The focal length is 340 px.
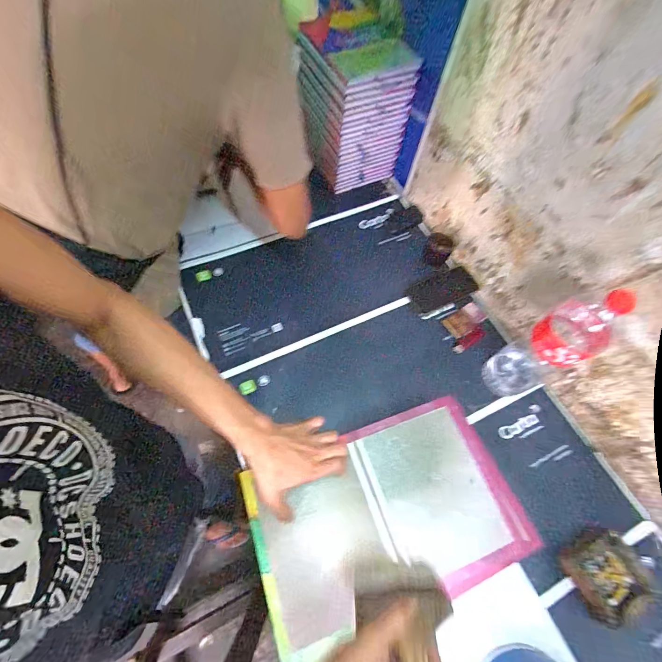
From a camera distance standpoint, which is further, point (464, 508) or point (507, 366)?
point (507, 366)

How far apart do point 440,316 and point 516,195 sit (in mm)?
288

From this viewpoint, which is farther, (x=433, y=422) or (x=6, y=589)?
(x=433, y=422)

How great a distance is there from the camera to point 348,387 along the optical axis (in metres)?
0.707

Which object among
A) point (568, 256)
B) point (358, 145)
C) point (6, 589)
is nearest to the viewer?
point (6, 589)

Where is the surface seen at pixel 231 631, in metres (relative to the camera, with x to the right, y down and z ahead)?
(-0.308, 0.930, 1.049)

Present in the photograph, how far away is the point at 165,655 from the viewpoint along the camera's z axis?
0.975 m

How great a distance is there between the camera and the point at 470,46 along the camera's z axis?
28.54 inches

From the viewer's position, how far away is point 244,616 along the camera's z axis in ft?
3.569

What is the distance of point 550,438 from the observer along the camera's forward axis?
686mm

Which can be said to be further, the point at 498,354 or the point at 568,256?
the point at 498,354

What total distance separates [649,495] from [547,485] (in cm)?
18.4

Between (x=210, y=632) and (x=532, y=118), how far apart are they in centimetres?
155.2

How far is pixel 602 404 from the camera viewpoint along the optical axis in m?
0.652

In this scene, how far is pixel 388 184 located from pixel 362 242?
0.795 ft

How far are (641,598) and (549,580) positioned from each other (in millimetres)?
136

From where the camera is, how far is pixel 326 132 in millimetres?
849

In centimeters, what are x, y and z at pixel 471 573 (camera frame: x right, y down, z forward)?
(19.8, 34.1, 47.6)

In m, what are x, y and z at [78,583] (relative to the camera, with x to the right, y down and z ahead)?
(-0.207, 0.207, 0.278)

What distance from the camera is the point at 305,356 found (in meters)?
0.719

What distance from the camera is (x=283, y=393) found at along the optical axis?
0.685 meters

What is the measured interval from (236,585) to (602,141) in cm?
150.5

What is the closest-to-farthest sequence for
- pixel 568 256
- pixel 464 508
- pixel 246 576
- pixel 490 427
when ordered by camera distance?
pixel 464 508, pixel 568 256, pixel 490 427, pixel 246 576
